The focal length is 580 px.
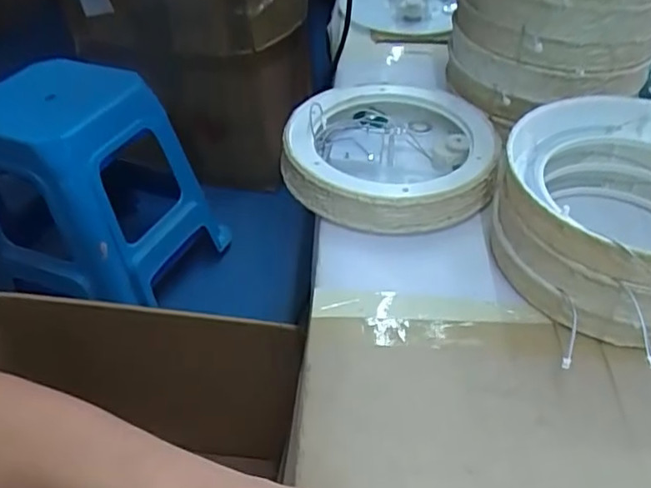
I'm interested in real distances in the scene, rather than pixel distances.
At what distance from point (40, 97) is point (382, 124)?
3.239ft

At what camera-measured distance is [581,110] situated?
19.18 inches

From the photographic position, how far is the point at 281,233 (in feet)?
5.45

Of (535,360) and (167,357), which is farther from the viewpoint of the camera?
(167,357)

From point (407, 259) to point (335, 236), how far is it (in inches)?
2.68

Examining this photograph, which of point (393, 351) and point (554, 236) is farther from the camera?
point (393, 351)

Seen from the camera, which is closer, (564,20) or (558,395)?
(558,395)

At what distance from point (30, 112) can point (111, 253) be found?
1.090ft

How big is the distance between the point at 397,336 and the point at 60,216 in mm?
1064

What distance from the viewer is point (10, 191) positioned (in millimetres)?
1476

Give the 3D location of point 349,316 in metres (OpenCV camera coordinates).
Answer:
(0.019, 0.057, 0.453)

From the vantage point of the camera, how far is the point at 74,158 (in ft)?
3.99

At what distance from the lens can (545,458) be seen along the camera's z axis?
1.178ft

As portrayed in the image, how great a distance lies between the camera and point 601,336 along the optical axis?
1.384 ft

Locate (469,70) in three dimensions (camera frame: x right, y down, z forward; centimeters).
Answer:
(14.5, -17.5, 57.6)

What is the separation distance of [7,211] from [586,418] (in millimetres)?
1519

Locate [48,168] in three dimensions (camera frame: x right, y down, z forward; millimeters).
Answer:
(-538, -148, 1202)

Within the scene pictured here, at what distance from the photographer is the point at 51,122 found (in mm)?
1260

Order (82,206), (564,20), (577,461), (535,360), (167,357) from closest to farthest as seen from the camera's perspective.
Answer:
(577,461) → (535,360) → (564,20) → (167,357) → (82,206)

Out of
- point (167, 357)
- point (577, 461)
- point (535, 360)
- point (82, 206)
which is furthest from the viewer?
point (82, 206)

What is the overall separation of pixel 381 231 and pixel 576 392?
0.683 ft

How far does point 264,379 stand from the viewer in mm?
910

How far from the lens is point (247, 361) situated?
90.5cm
